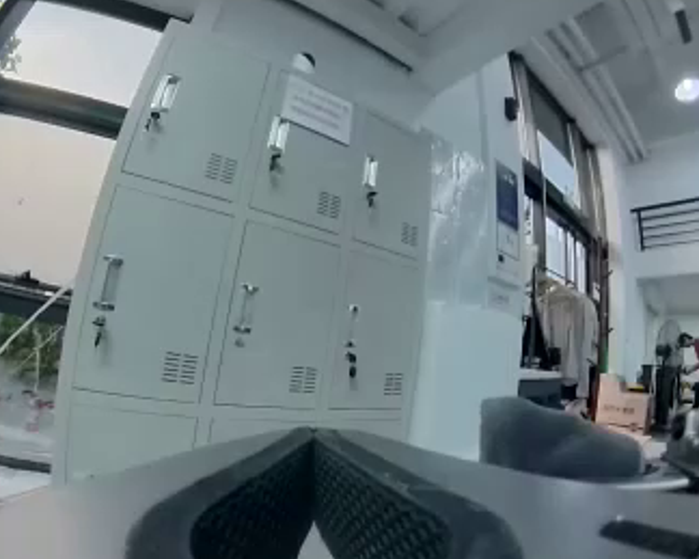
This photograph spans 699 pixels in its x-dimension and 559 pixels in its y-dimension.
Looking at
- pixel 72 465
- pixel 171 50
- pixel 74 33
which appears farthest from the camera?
pixel 74 33

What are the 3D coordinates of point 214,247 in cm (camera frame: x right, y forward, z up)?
(-29.0, 66.0, 7.1)

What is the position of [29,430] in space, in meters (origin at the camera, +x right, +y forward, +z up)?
(-1.527, 1.052, -0.761)

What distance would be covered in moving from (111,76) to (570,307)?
11.358 feet

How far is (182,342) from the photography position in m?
0.607

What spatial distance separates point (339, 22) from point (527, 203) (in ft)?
8.286

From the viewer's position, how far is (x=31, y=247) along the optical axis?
998 mm

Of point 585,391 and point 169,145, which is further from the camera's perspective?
point 585,391

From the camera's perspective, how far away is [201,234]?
646 mm

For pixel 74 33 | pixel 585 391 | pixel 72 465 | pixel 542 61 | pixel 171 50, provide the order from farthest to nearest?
pixel 542 61
pixel 585 391
pixel 74 33
pixel 171 50
pixel 72 465

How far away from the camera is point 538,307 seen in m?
2.514

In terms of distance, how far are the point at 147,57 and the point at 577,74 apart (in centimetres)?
548.0

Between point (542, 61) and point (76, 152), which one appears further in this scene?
point (542, 61)

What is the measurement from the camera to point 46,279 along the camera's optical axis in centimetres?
104.2

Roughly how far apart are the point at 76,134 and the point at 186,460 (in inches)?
65.74

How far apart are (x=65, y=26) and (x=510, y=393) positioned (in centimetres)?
262.5

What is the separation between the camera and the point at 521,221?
2.407 metres

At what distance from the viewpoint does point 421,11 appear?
61.61 inches

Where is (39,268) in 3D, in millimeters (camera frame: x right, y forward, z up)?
(-1310, 1025, 43)

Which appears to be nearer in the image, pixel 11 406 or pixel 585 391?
pixel 11 406

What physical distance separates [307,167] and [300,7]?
4.174ft

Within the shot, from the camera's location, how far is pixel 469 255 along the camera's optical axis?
76.91 inches

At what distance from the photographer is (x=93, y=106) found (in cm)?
103.2
